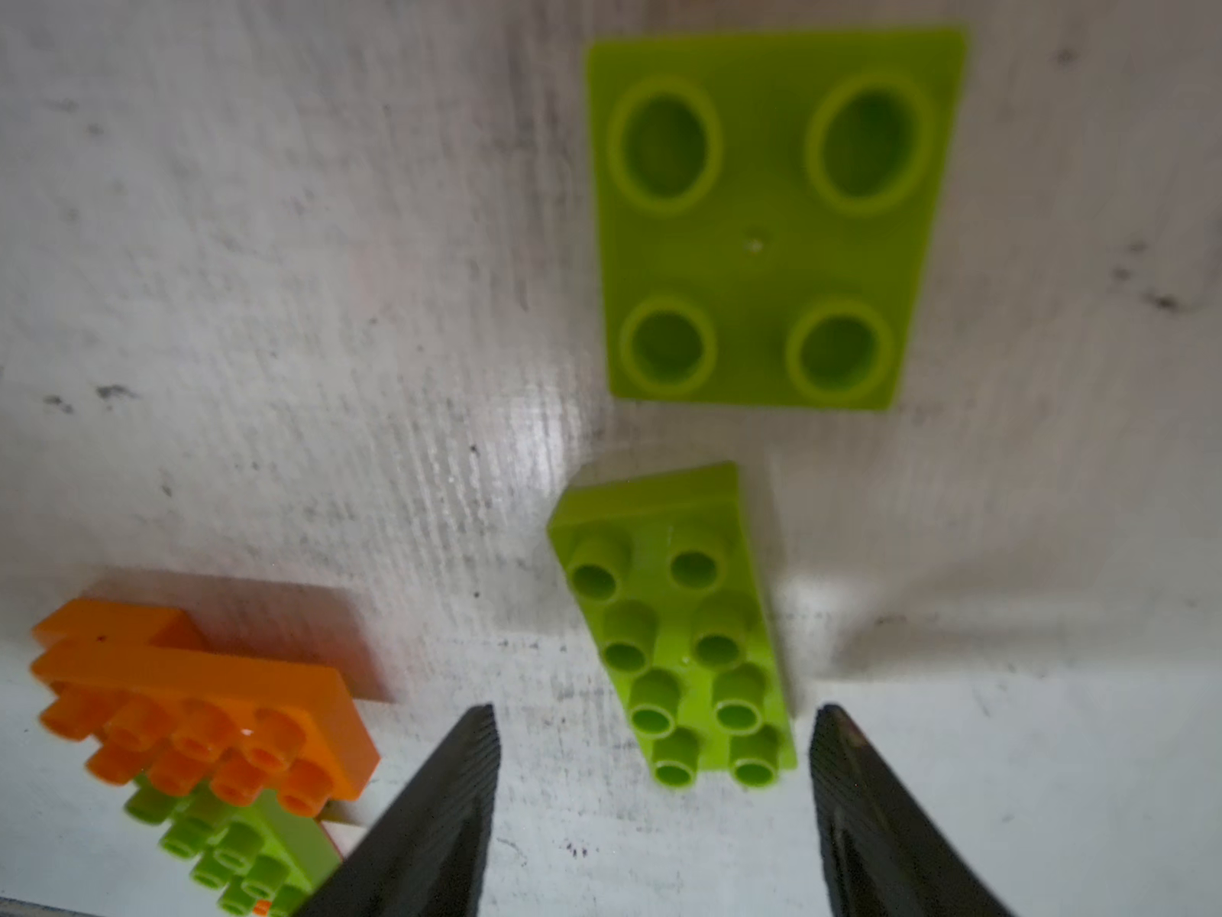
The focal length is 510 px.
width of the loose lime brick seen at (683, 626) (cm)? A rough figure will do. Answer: It's about 3cm across.
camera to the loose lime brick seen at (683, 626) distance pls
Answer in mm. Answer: Approximately 88mm.
